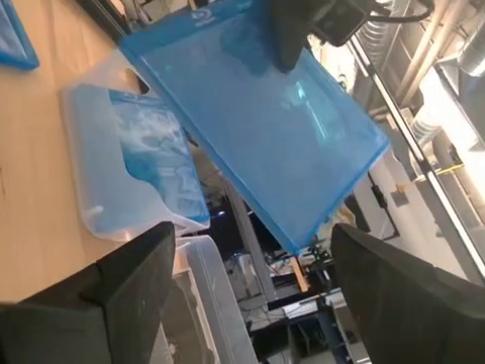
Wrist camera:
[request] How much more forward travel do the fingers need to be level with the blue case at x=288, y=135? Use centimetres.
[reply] 14.6 centimeters
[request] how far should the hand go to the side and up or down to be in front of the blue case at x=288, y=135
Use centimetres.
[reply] right 3.9 centimeters; up 0.1 centimeters
